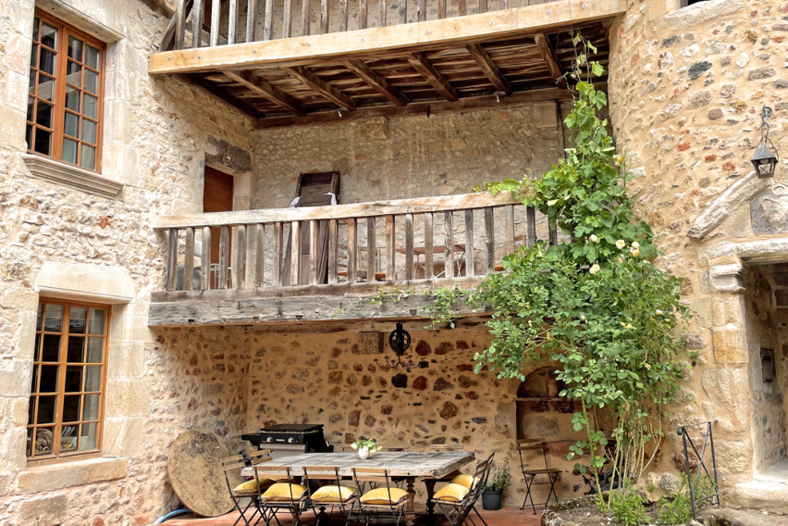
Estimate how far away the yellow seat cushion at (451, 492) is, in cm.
475.4
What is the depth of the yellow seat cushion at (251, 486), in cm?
512.9
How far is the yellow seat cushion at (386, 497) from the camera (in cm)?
468.8
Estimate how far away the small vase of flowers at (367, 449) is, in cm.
525.0
